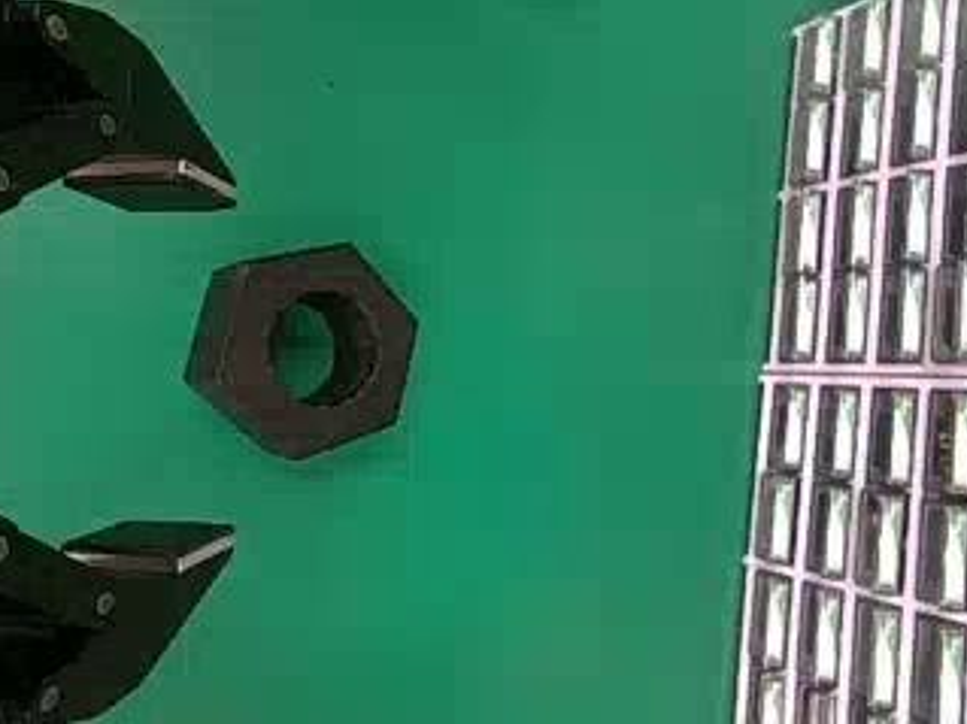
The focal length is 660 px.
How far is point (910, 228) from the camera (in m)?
0.500
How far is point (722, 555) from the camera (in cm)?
55.0
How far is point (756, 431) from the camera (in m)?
0.577
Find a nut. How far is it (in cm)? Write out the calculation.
Position in the image: (247, 355)
Edges: (192, 351), (410, 351)
Apparent size = 410 - 192 = 218 px
Physical size: about 9.2 cm
Depth = focal length * physical size / apparent size = 660 * 9.2 / 218 = 27.9 cm
